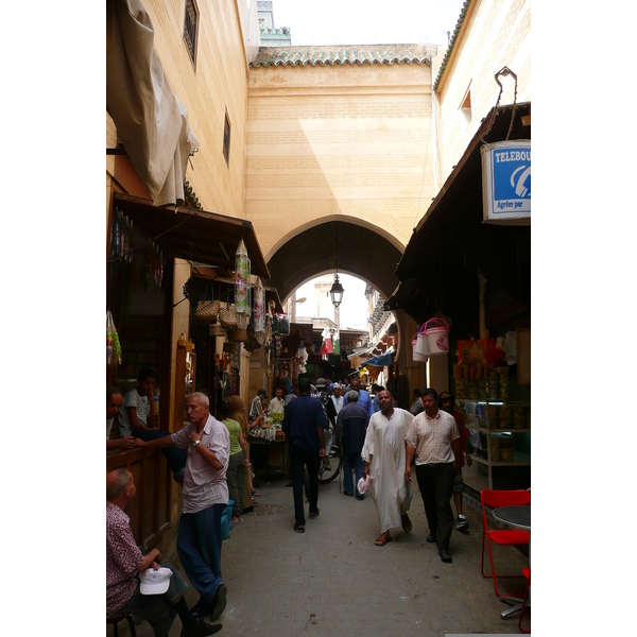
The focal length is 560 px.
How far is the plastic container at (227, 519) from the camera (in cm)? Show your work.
Edges: (229, 498), (227, 539)
Real size ≈ 35.7 cm
Size in pixels = √((229 - 227)² + (539 - 498)²) = 41 px
Depth = focal length · real size / size in pixels = 560 · 35.7 / 41 = 487.6 cm
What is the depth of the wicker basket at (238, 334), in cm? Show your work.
Edges: (227, 334), (247, 334)
Real size ≈ 29.1 cm
Size in pixels = 247 - 227 = 20 px
Depth = focal length · real size / size in pixels = 560 · 29.1 / 20 = 814.8 cm
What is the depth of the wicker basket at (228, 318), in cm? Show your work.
Edges: (228, 304), (228, 330)
Real size ≈ 31.6 cm
Size in pixels = 330 - 304 = 26 px
Depth = focal length · real size / size in pixels = 560 · 31.6 / 26 = 680.6 cm
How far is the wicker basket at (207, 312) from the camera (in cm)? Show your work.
Edges: (195, 311), (218, 311)
Real size ≈ 29.0 cm
Size in pixels = 218 - 195 = 23 px
Depth = focal length · real size / size in pixels = 560 · 29.0 / 23 = 706.1 cm
